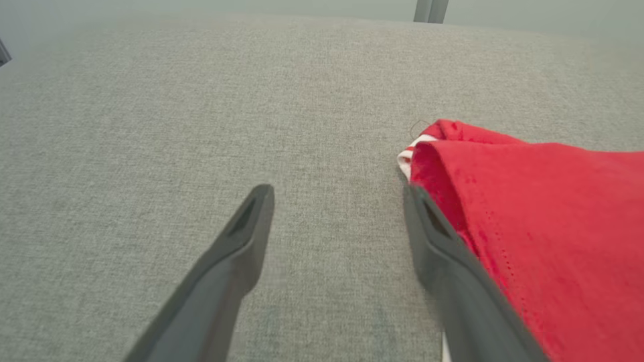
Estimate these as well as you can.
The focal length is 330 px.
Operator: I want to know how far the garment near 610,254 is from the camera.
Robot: 0.136 m
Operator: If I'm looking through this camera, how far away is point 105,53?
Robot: 0.311 m
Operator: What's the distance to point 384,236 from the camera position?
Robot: 0.167 m
